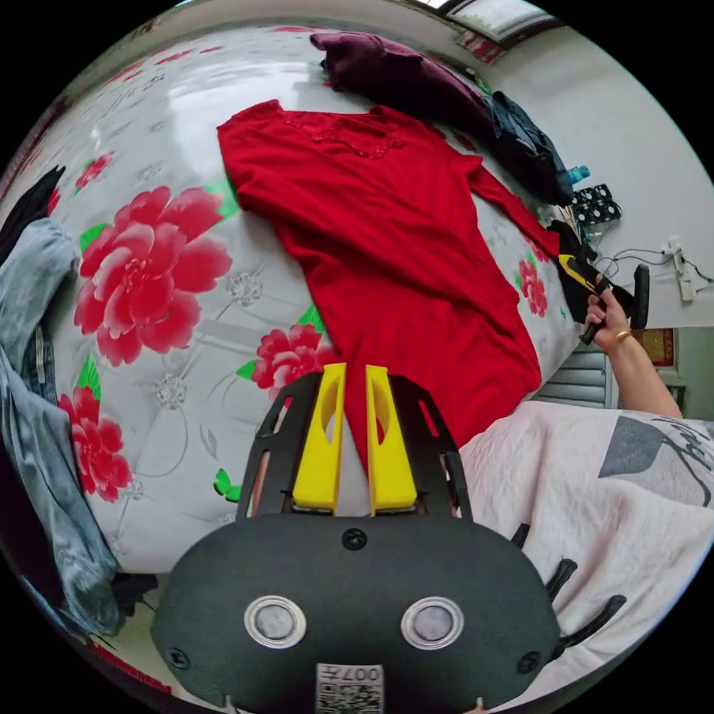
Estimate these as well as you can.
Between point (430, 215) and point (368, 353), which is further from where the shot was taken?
Point (430, 215).
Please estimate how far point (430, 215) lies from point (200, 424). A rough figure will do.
Around 37 cm.
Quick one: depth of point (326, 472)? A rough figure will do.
Around 7 cm.
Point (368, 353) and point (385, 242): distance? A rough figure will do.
Around 13 cm.
